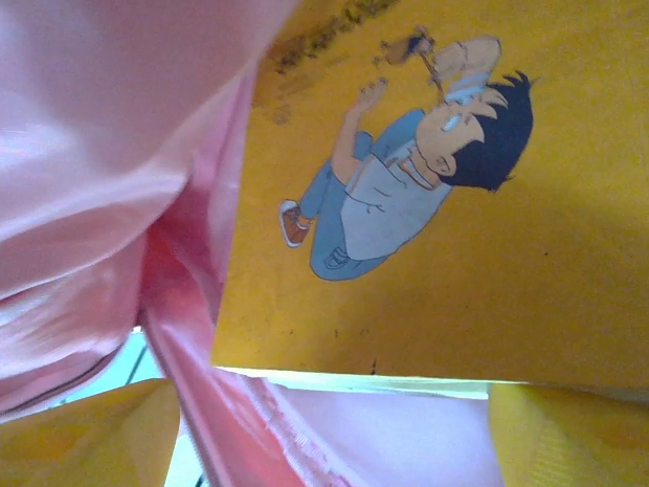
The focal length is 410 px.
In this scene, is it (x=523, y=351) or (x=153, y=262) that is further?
(x=153, y=262)

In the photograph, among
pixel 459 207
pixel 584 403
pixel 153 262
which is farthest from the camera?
pixel 153 262

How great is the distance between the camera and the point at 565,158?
0.084m

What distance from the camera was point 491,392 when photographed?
0.091m

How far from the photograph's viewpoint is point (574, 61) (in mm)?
88

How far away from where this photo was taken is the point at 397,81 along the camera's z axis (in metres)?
0.114

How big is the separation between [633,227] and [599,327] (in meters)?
0.019

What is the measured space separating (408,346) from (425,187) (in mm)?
38

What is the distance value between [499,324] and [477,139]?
0.042 m

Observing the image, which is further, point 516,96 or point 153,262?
point 153,262

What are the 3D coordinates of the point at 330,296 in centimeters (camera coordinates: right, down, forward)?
(0.2, 1.4, 10.8)

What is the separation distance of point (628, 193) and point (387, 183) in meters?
0.051

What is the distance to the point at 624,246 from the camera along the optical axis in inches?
2.92

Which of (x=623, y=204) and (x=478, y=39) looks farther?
(x=478, y=39)

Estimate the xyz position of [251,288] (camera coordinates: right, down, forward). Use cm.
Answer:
(-2.2, 1.4, 12.6)

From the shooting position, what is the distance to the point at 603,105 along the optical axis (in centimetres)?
8.2

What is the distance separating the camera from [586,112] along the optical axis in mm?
83

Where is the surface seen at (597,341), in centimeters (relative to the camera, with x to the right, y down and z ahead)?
(4.8, 1.7, 7.3)

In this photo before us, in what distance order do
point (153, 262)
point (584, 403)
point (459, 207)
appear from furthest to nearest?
point (153, 262), point (459, 207), point (584, 403)

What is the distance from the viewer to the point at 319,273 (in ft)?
0.369

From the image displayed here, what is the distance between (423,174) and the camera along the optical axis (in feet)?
0.335

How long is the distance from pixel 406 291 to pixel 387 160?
35 millimetres
